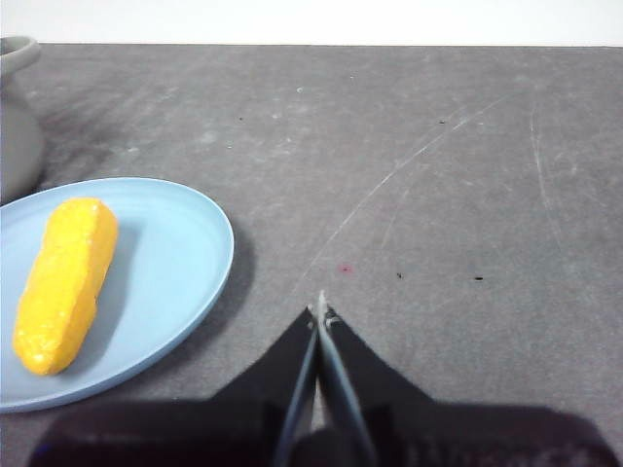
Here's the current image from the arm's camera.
Measured across, the corn located at column 56, row 308 comes to 3.9 cm.
The segment joining the corn located at column 56, row 308 and the light-blue plate located at column 173, row 253 has a length of 9.1 cm.
For the corn located at column 56, row 308 versus the light-blue plate located at column 173, row 253, closer to the camera is the corn.
